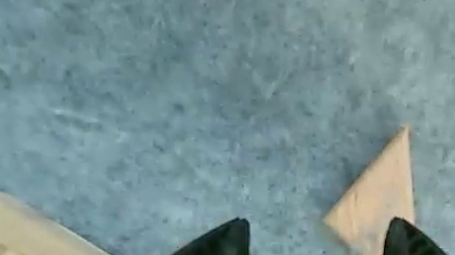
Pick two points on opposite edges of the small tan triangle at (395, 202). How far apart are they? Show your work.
True size ≈ 2.0 cm
Endpoints: (362, 174), (415, 219)
Apparent size = √((415 − 362)² + (219 − 174)²) = 70 px
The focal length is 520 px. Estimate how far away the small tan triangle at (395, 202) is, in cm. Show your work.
Distance = focal length × true size ÷ apparent size = 520 × 2.0 ÷ 70 = 14.9 cm
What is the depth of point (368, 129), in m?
0.149
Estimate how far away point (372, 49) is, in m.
0.148
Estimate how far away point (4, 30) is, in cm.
15.3
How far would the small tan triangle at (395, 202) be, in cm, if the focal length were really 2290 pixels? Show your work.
Distance = focal length × true size ÷ apparent size = 2290 × 2.0 ÷ 70 = 65.4 cm
